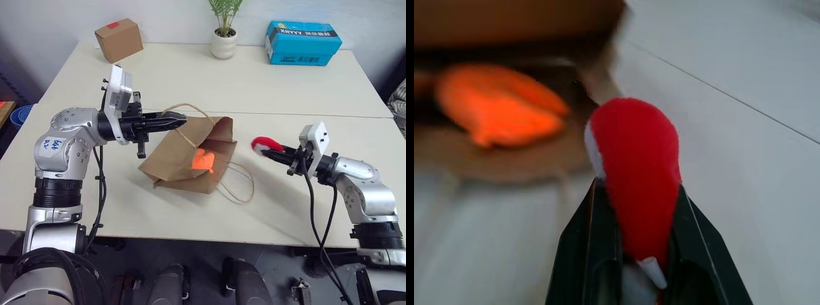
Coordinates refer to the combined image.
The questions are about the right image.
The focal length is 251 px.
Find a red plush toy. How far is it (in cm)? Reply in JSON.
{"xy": [636, 178], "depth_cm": 6.5}
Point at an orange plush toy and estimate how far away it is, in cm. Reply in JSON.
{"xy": [503, 114], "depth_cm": 16.7}
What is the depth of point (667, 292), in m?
0.06
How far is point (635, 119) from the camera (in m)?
0.07
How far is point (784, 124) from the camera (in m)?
0.24
